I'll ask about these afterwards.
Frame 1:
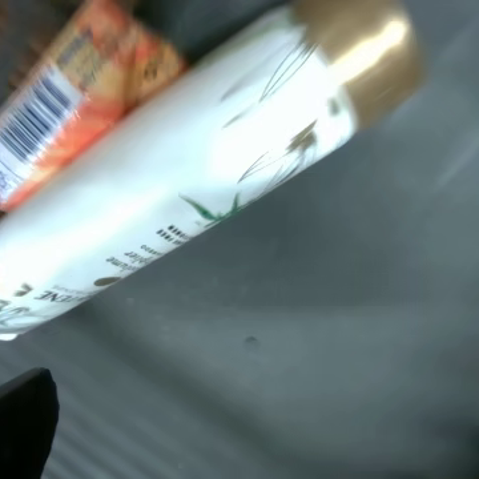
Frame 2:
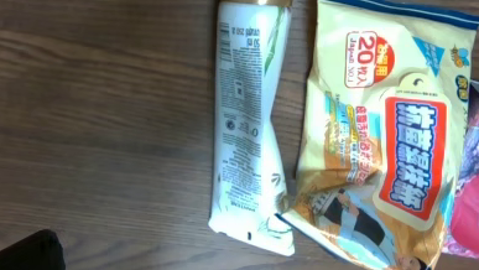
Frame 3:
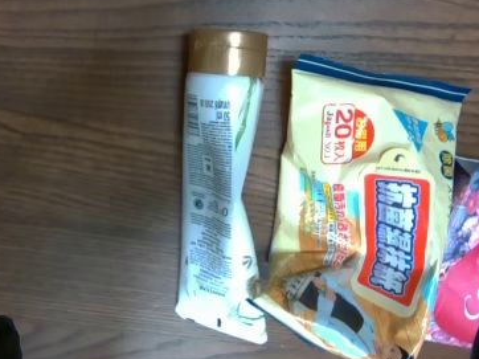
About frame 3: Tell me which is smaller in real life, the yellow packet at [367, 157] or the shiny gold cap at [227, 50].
shiny gold cap

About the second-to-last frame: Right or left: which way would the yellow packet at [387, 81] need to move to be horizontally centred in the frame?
left

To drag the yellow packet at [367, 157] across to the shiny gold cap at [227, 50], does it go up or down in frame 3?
up

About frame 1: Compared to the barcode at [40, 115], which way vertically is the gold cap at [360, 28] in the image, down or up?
up

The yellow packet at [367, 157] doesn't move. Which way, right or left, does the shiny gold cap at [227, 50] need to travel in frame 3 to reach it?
right

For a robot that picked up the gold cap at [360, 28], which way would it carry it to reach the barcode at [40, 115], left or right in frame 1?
left

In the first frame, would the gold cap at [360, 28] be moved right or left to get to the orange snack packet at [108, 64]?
left

